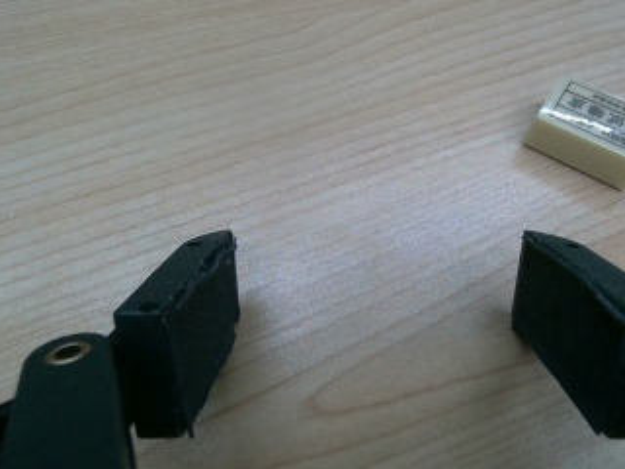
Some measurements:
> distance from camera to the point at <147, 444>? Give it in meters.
0.088 m from the camera.
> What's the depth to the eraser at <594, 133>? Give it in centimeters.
Somewhere near 11.4 cm.
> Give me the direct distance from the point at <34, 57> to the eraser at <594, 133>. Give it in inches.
Straight line: 7.4 in.
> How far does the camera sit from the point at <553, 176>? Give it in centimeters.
Estimated at 12.3 cm.
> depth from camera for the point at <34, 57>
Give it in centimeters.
Estimated at 15.9 cm.
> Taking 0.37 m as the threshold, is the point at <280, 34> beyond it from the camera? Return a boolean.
false
